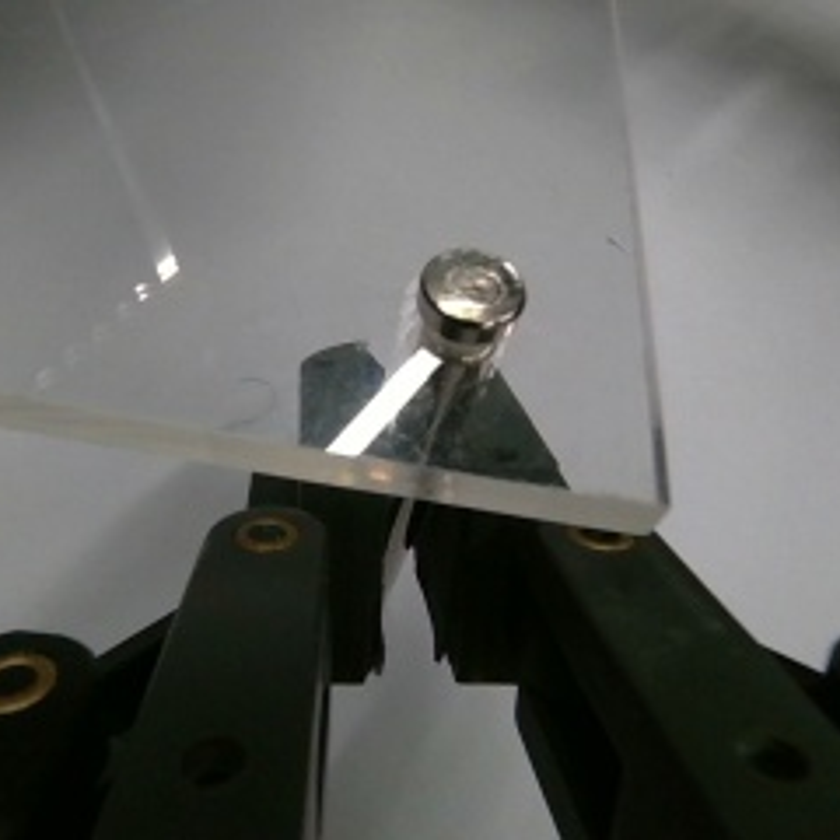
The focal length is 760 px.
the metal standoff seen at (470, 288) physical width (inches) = 0.5
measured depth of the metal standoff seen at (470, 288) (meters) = 0.087
